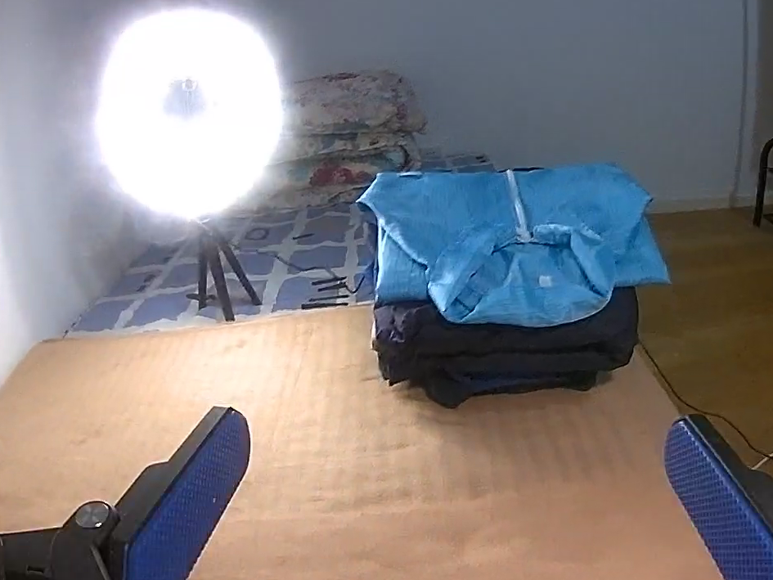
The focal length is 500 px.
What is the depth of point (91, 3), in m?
0.799
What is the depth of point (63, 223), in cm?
74.4
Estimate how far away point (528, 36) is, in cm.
163.5
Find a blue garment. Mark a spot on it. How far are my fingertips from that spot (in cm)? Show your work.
Where the fingertips would meet: at (450, 397), depth ≈ 12.9 cm
Blue garment: at (541, 246), depth ≈ 54.1 cm
Forward = object depth − fingertip depth = 54.1 − 12.9 = 41.2 cm
Right of the fingertips ≈ 10.2 cm
Down from the fingertips ≈ -5.0 cm
Distance = √(forward² + right² + down²) = √(41.2² + 10.2² + (-5.0)²) = 42.7 cm
